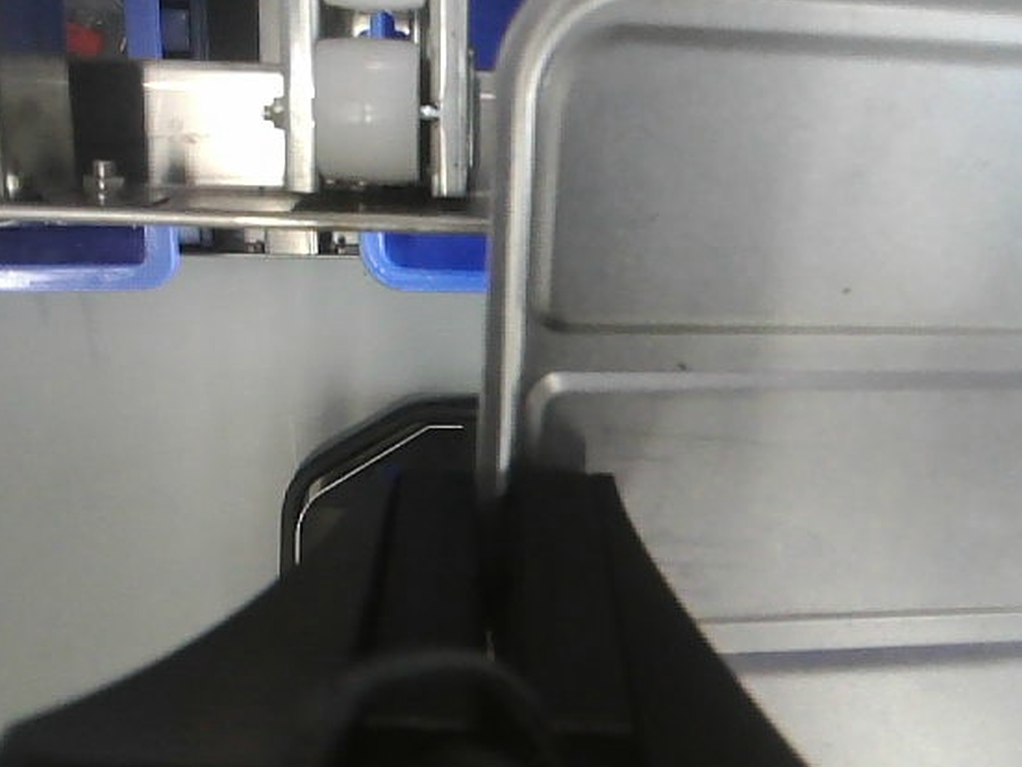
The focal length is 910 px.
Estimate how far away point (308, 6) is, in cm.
20.9
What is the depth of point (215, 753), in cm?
6.0
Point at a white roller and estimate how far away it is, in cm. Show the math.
Pixel: (367, 78)
Edge pixels: (367, 37), (367, 180)
Size in the image = 180 - 37 = 143 px
Physical size ≈ 3.3 cm
Distance = focal length · physical size / size in the image = 910 · 3.3 / 143 = 21.0 cm
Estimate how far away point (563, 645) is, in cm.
8.0
